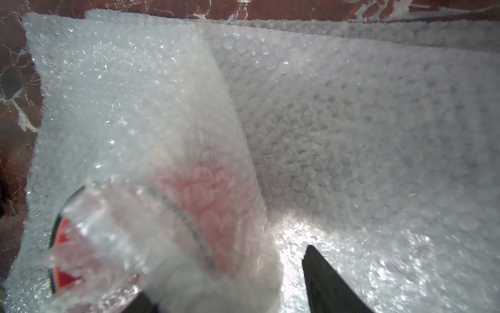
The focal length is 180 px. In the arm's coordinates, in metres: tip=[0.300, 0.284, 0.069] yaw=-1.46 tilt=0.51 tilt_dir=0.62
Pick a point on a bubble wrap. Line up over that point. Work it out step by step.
Bubble wrap: at (370, 128)
Going straight down, the gripper lands at: (263, 218)
Offset right in the image ≈ 0.075 m
Offset up in the image ≈ 0.067 m
Image right, in the arm's axes = (cos(yaw), sin(yaw)) = (cos(-1.46), sin(-1.46)) = (0.111, -0.994)
Image up, in the arm's axes = (-sin(yaw), cos(yaw)) = (0.994, 0.111)
Move = offset right × image right + offset up × image up = 0.075 × (0.111, -0.994) + 0.067 × (0.994, 0.111) = (0.075, -0.067) m
New position = tip + move = (0.300, 0.284) + (0.075, -0.067) = (0.375, 0.217) m
Distance to move = √(0.075² + (-0.067)²) = 0.101 m
Lined up to begin with (within 0.02 m)? 0.101 ≥ 0.02, so no
